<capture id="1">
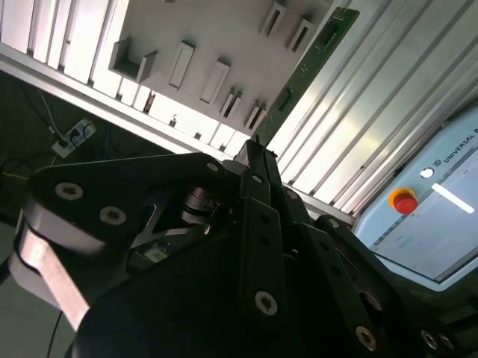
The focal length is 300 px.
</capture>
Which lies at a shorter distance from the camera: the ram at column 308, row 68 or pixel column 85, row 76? The ram at column 308, row 68 is closer.
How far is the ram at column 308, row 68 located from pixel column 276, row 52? Straight line: 22 cm.
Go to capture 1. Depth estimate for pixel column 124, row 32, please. Roughly 35 cm from the viewpoint.
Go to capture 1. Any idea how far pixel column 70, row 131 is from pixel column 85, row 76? roughly 107 cm
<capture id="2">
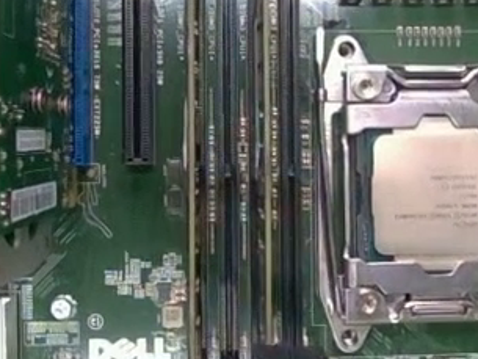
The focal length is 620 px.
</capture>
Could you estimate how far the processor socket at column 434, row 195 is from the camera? About 20 cm from the camera.
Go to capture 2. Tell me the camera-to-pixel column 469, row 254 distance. 20 cm.
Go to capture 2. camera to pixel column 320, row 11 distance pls Maybe 20 cm.
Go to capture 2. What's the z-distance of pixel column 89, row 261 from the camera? Roughly 20 cm.
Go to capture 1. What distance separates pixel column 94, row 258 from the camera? I'd estimate 7 cm.
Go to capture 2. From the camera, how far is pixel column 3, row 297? I'd estimate 20 cm.
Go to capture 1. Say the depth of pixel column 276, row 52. The camera is 36 cm from pixel column 276, row 52.
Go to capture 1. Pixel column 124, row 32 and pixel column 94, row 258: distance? Close to 36 cm.
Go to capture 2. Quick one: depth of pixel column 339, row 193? Maybe 20 cm.
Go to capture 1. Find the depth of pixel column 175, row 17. 34 cm or so.
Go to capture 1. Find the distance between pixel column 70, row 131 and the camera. Looks like 131 cm.
